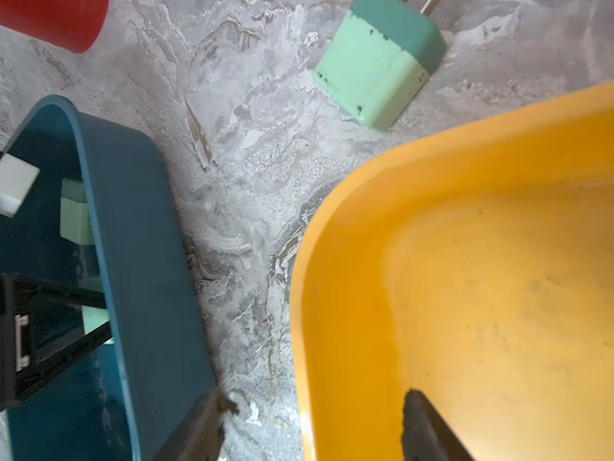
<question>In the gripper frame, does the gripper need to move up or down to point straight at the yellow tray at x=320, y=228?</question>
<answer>up</answer>
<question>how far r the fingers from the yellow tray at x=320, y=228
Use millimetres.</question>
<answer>approximately 52mm</answer>
